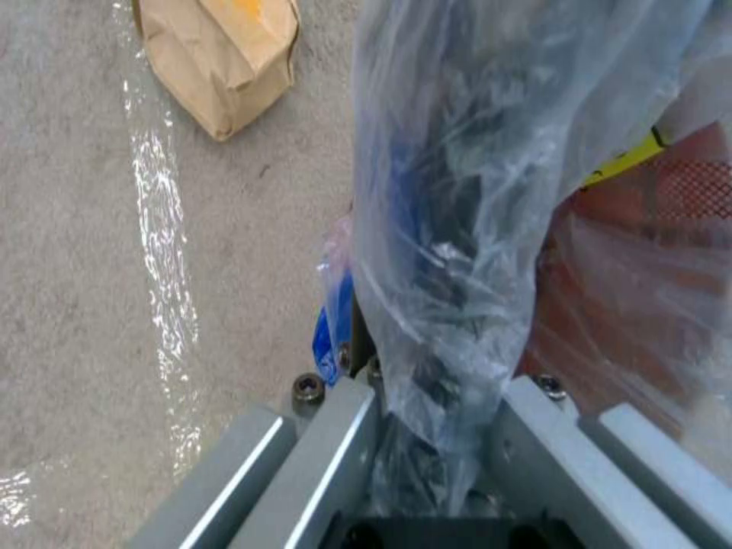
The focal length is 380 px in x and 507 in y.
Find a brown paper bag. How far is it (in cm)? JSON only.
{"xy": [219, 54], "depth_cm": 33.1}
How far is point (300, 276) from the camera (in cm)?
42.1
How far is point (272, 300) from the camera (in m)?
0.414
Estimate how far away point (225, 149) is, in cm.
39.6
